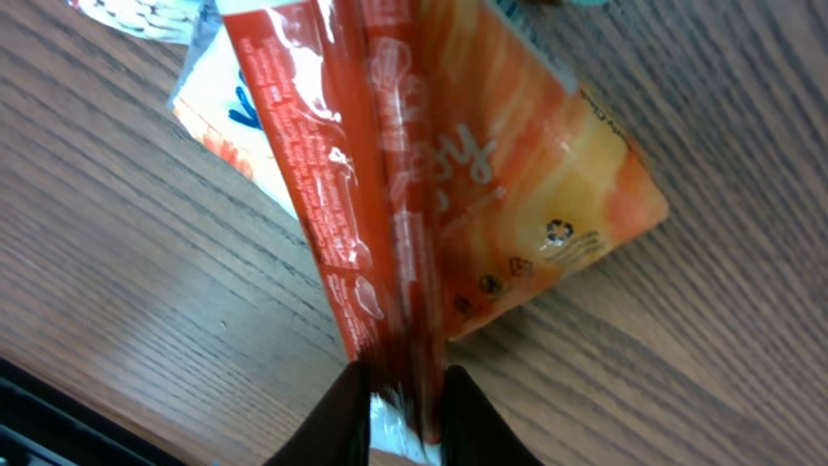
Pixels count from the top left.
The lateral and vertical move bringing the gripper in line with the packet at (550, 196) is 23 mm to the right and 47 mm up.
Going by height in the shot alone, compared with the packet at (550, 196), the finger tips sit lower.
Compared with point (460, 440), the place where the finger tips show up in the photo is higher.
